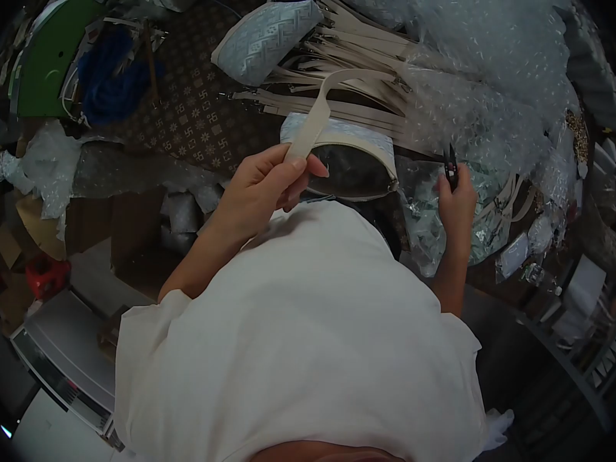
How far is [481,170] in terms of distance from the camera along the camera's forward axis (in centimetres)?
41.0

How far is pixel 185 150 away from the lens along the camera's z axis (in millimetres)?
466

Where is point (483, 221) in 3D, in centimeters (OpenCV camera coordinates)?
(42.6, -2.2, 45.9)

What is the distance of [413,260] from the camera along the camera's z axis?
0.53 meters

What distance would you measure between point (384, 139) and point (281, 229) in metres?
0.27

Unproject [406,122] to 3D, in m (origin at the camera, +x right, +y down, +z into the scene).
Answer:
(0.209, -0.231, 0.432)

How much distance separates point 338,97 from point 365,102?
0.191ft

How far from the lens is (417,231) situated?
1.678 feet

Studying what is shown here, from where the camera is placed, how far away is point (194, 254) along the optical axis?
248 millimetres

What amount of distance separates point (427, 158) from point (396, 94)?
16.0cm

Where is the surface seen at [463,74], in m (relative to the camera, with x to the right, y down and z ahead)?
(0.330, -0.332, 0.336)

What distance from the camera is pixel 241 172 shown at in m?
0.20

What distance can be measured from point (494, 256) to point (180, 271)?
0.79m

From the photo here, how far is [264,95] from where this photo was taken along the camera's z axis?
429 millimetres

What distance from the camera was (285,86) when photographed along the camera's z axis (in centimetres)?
42.8

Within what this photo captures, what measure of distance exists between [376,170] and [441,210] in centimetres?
12.6

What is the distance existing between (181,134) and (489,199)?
0.74 meters

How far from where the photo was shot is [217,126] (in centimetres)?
45.9
